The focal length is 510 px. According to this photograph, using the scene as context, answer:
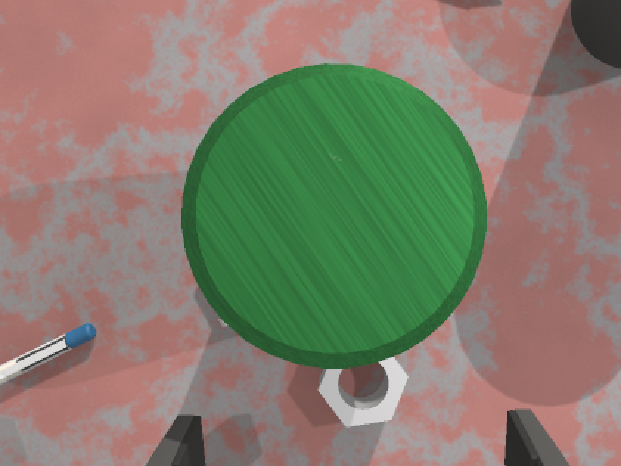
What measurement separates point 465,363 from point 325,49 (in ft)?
0.507

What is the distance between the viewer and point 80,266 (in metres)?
0.231

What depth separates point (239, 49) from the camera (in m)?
0.232

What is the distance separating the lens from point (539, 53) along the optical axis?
228 mm

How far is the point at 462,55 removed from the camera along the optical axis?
0.229 m

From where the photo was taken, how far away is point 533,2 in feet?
0.749

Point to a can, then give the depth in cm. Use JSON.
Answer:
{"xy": [334, 216], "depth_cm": 10.6}

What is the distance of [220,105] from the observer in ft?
0.759

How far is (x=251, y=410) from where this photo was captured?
0.227 metres

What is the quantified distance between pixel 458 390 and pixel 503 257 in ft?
0.204

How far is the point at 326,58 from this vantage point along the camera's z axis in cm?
23.0

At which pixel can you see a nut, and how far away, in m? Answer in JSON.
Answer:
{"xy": [369, 404], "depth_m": 0.214}

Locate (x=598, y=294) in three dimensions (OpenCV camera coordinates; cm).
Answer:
(13.0, 2.8, 22.4)

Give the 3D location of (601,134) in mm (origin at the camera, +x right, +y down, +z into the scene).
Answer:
(135, -45, 226)
